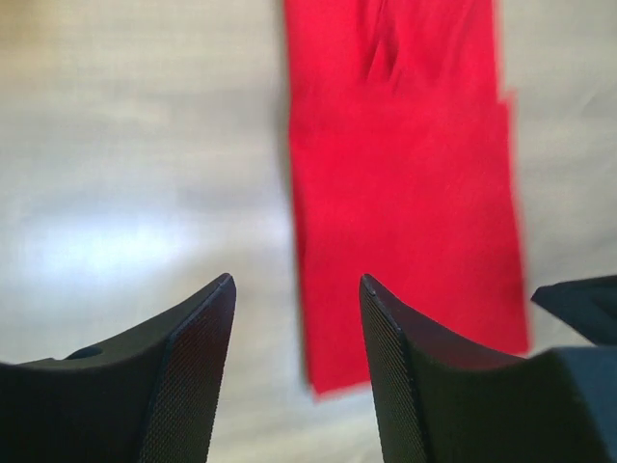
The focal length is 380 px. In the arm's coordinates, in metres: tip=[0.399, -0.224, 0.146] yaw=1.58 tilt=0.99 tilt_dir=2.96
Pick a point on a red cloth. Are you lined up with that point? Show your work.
Red cloth: pixel (399, 121)
Spot straight below the gripper: (253, 277)
Offset right in the picture ~ 0.117 m
Offset up in the picture ~ 0.127 m
Picture right, in the arm's axes = (cos(yaw), sin(yaw)) = (cos(1.58), sin(1.58)) = (-0.009, 1.000)
Picture up, in the arm's axes = (-sin(yaw), cos(yaw)) = (-1.000, -0.009)
Move = offset right * picture right + offset up * picture up = 0.117 * (-0.009, 1.000) + 0.127 * (-1.000, -0.009) = (-0.128, 0.116) m
Goal = tip + move = (0.399, -0.224) + (-0.128, 0.116) = (0.271, -0.108) m
Distance to move = sqrt((-0.128)**2 + 0.116**2) = 0.173 m
Lined up (within 0.02 m)? 0.173 >= 0.02, so no
